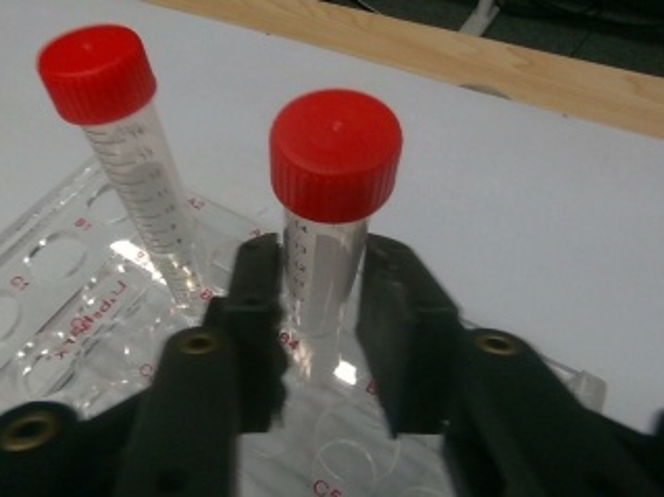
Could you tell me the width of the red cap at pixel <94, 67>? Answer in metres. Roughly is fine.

Somewhere near 0.02 m.

